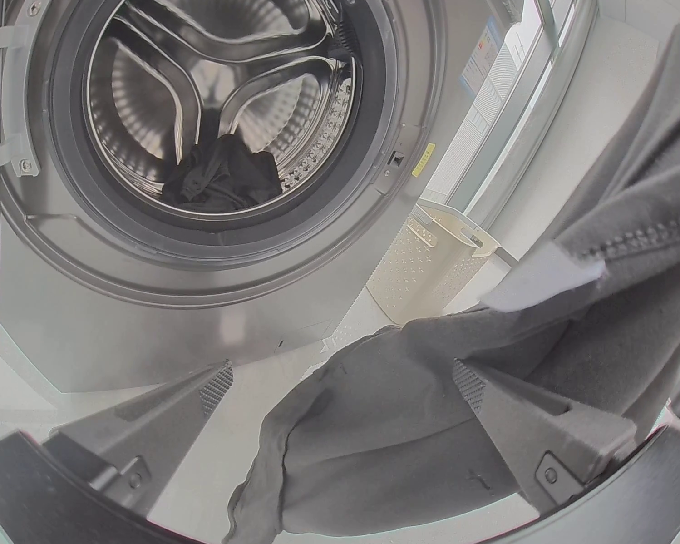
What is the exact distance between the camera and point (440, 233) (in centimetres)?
58.9

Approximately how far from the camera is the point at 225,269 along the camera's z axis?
0.263 m

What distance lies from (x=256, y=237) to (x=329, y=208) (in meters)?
0.098

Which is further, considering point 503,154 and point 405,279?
point 503,154

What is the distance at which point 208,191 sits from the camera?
30.6 cm

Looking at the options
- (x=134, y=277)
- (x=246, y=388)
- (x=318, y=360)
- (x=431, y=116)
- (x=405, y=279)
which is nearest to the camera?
(x=134, y=277)

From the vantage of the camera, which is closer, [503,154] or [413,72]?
[413,72]

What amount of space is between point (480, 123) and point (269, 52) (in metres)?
1.744

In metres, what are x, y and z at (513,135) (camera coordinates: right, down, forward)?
(1.433, -1.079, 1.461)

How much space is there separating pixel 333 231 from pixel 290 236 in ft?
0.215

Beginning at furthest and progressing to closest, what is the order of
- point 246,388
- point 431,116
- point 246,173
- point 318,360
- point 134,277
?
point 318,360
point 246,388
point 246,173
point 431,116
point 134,277

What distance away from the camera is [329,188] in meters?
0.298

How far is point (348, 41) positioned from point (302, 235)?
238 millimetres

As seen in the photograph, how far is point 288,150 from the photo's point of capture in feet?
1.671

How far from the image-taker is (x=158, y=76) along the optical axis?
245mm

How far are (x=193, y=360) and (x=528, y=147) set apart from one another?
2426mm

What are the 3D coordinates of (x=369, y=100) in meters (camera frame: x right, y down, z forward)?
(0.035, -0.198, 0.230)

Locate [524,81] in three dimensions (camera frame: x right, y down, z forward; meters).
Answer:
(1.464, -1.432, 1.166)

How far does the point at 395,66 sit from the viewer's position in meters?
0.186

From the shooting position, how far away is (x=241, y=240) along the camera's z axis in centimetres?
26.8

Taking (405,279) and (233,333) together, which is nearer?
(233,333)

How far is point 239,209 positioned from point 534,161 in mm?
2434

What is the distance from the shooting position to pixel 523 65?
1.096 metres
